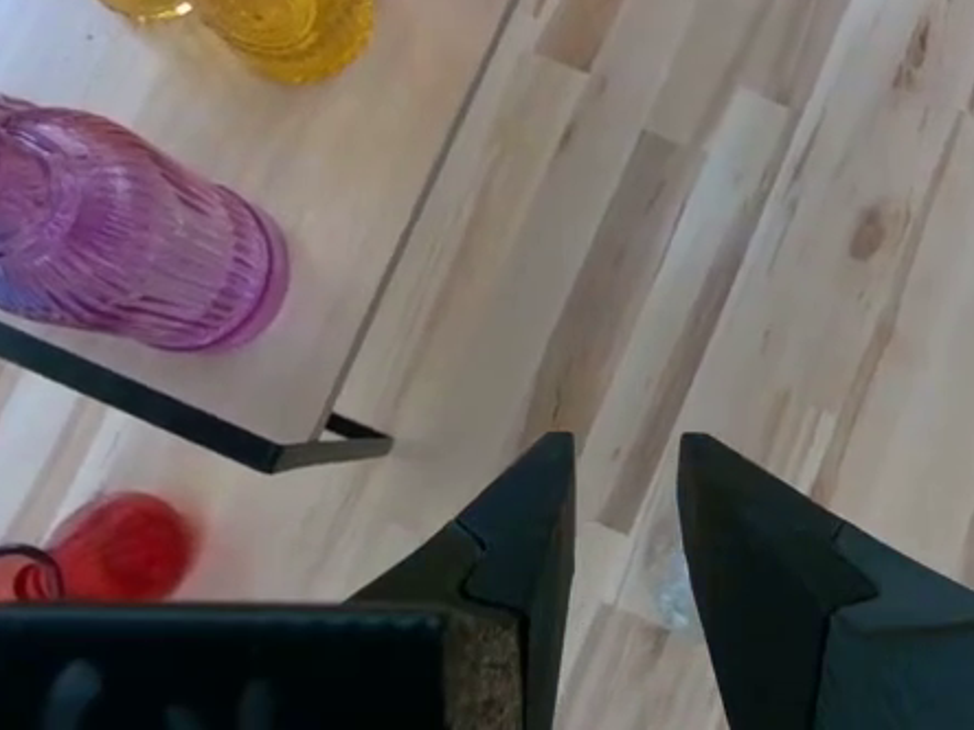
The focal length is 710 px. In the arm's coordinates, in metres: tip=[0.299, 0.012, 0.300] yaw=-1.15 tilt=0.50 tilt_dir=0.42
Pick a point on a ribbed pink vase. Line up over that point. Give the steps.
Ribbed pink vase: at (99, 244)
Where the gripper would land: (592, 455)
Offset right in the picture ≈ -0.134 m
Offset up in the picture ≈ 0.056 m
Picture right, in the arm's axes = (cos(yaw), sin(yaw)) = (cos(-1.15), sin(-1.15)) = (0.408, -0.913)
Picture up, in the arm's axes = (-sin(yaw), cos(yaw)) = (0.913, 0.408)
Move = offset right * picture right + offset up * picture up = -0.134 * (0.408, -0.913) + 0.056 * (0.913, 0.408) = (-0.004, 0.145) m
Goal = tip + move = (0.299, 0.012) + (-0.004, 0.145) = (0.295, 0.157) m
Length of the move = sqrt((-0.004)^2 + 0.145^2) = 0.145 m
Lined up to begin with (within 0.02 m)? 0.145 >= 0.02, so no
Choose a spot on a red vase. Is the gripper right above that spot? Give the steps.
Red vase: at (119, 553)
Where the gripper would land: (592, 455)
Offset right in the picture ≈ -0.238 m
Offset up in the picture ≈ -0.048 m
Picture right, in the arm's axes = (cos(yaw), sin(yaw)) = (cos(-1.15), sin(-1.15)) = (0.408, -0.913)
Picture up, in the arm's axes = (-sin(yaw), cos(yaw)) = (0.913, 0.408)
Move = offset right * picture right + offset up * picture up = -0.238 * (0.408, -0.913) + (-0.048) * (0.913, 0.408) = (-0.141, 0.198) m
Goal = tip + move = (0.299, 0.012) + (-0.141, 0.198) = (0.158, 0.210) m
Length of the move = sqrt((-0.141)^2 + 0.198^2) = 0.243 m
Lined up (within 0.02 m)? 0.243 >= 0.02, so no
